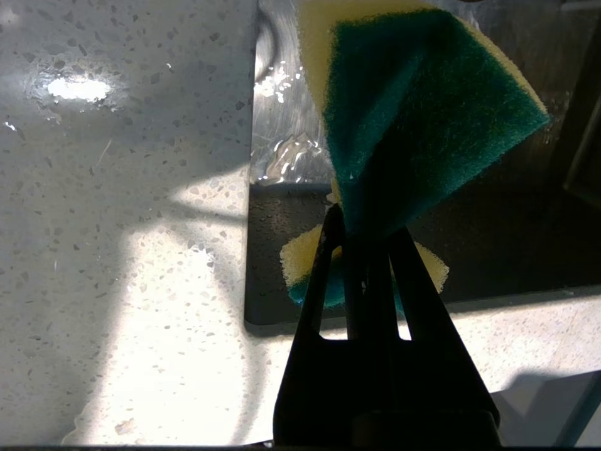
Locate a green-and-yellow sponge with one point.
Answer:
(419, 106)

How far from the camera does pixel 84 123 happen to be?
0.574 feet

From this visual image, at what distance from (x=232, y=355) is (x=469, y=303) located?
0.176 meters

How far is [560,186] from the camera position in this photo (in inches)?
20.57

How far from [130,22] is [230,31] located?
0.125 ft

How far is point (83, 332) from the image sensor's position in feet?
0.715

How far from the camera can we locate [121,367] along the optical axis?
23.4cm

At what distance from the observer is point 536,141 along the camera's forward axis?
1.634 feet

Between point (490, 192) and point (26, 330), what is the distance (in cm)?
47.7

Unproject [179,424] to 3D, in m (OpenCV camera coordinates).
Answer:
(-0.077, 0.128, 0.266)

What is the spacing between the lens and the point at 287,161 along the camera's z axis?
0.430 metres

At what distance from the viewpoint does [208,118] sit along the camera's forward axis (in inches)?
7.32

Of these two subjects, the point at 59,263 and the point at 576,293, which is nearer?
the point at 59,263

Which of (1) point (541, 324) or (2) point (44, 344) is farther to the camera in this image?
(1) point (541, 324)

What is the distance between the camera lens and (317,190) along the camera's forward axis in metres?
0.447

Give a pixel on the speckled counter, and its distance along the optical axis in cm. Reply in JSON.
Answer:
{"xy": [80, 250], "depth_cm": 19.8}

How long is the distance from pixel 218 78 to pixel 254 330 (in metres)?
0.147

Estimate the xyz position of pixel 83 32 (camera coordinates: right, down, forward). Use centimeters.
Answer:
(-8.3, -7.4, 16.1)

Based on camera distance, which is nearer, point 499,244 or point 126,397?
point 126,397
